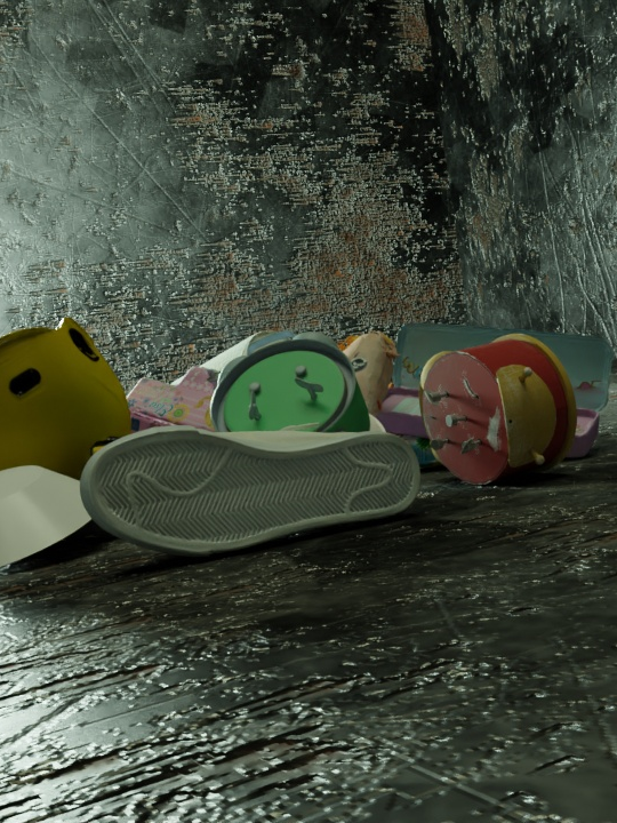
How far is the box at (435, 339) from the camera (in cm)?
101.1
